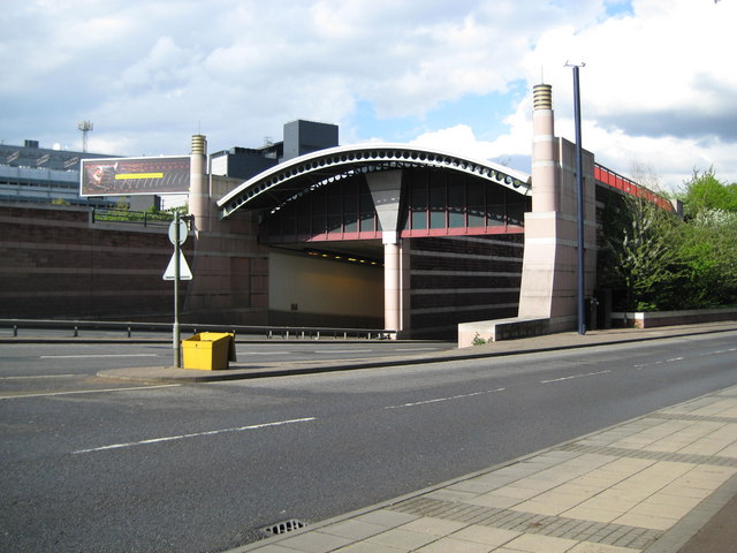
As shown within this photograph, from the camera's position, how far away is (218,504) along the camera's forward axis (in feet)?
21.2

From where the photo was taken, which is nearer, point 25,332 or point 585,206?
point 25,332

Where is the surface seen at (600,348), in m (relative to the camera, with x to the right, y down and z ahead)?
(9.29, 2.88, 28.45)

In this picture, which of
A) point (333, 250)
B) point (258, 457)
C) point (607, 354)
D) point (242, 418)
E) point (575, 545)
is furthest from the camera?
point (333, 250)

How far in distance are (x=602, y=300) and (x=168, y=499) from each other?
3583cm

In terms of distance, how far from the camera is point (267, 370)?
16375 mm

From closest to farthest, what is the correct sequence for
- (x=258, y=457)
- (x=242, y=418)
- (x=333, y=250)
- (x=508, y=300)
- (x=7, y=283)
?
(x=258, y=457) < (x=242, y=418) < (x=7, y=283) < (x=333, y=250) < (x=508, y=300)

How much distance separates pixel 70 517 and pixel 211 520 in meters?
1.15

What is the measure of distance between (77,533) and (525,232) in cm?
3222

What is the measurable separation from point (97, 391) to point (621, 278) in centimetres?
3310

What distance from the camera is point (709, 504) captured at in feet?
20.4

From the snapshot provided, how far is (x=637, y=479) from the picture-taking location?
7.28 metres

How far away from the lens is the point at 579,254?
112ft

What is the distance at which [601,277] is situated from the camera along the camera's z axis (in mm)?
40406

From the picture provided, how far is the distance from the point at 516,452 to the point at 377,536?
4007 millimetres

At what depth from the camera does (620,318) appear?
39.9 m

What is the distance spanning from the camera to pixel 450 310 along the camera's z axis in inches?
2132

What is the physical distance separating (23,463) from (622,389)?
11944mm

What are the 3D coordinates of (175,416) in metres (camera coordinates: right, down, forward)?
(-2.87, 2.09, 10.59)

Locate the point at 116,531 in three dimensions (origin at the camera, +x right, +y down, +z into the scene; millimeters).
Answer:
(-2005, 2033, 5664)

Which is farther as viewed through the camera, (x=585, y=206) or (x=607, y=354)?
(x=585, y=206)

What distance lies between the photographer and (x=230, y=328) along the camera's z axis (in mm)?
36094

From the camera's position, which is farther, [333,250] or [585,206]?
[333,250]
